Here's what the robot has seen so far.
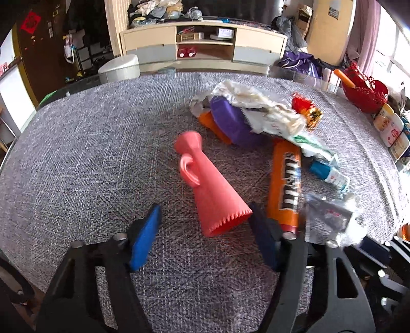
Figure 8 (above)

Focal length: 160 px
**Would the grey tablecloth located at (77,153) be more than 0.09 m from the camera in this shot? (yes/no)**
Yes

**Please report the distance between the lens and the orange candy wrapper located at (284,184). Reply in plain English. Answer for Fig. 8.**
Depth: 0.113 m.

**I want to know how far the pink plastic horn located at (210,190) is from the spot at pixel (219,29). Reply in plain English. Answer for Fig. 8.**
I get 1.433 m.

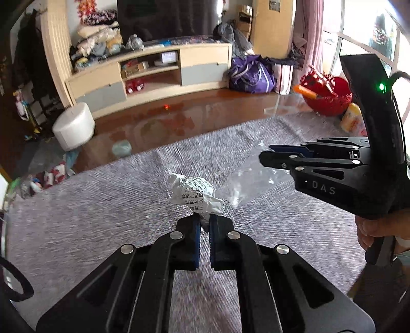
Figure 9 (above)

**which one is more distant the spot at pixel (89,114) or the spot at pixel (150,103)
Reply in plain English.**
Probably the spot at pixel (150,103).

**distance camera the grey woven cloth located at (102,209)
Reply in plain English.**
Somewhere near 0.203 m.

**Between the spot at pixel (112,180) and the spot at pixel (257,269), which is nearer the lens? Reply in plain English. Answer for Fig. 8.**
The spot at pixel (257,269) is closest.

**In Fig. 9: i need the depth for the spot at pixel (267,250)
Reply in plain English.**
Estimated at 0.068 m.

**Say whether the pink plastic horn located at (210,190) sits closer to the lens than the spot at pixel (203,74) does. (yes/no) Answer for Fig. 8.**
Yes

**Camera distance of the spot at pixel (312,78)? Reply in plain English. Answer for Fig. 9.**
Roughly 0.378 m from the viewpoint.

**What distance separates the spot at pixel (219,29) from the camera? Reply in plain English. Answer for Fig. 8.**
Roughly 0.956 m.

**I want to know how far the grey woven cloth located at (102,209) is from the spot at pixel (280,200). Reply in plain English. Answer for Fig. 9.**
The distance is about 0.280 m.

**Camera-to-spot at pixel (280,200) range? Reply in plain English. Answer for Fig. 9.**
The spot at pixel (280,200) sits about 0.220 m away.

